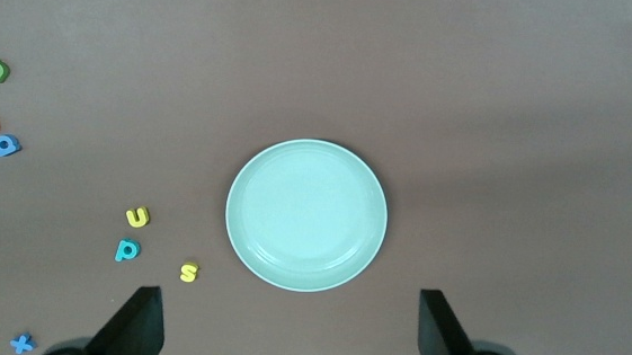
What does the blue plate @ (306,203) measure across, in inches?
approx. 7.8 inches

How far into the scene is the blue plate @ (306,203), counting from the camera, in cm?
approx. 55.3 centimeters

